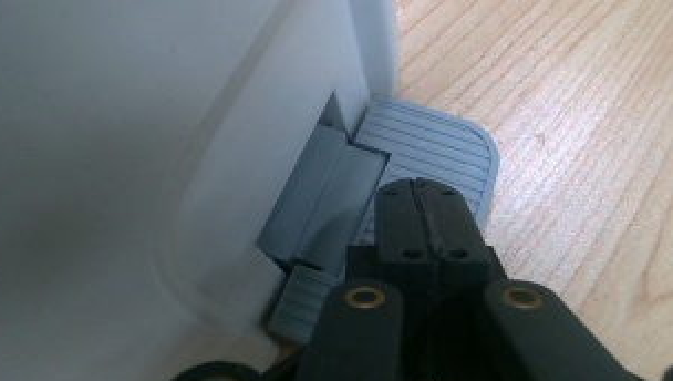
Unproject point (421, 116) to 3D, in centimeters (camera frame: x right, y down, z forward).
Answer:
(2.0, -1.8, 11.4)

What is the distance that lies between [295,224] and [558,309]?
5.4 cm

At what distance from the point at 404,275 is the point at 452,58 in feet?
0.30

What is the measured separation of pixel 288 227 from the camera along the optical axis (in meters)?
0.10

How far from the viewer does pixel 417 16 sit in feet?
0.51

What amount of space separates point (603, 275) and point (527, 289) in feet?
0.18

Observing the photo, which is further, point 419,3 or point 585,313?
point 419,3

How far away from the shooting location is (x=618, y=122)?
12.7cm

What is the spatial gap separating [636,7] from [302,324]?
137 mm

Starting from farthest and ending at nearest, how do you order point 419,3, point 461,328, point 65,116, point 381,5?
point 419,3 > point 381,5 > point 461,328 > point 65,116

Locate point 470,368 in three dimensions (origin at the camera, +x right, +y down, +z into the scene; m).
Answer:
(0.022, 0.029, 0.077)

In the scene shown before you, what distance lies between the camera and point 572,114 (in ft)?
0.43

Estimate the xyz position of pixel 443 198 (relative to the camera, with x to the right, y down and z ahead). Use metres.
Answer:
(0.021, 0.002, 0.093)

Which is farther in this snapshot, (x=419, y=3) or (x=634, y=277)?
(x=419, y=3)

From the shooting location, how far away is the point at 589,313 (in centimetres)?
10.8

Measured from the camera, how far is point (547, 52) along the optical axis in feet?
0.46

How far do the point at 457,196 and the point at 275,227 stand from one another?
3.8cm

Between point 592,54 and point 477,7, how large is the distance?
3.9cm

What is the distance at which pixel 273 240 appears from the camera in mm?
100

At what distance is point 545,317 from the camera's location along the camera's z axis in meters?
0.06

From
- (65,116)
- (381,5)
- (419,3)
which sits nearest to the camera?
(65,116)

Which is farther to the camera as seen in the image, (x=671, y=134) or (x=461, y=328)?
(x=671, y=134)

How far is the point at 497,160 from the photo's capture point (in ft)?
0.40
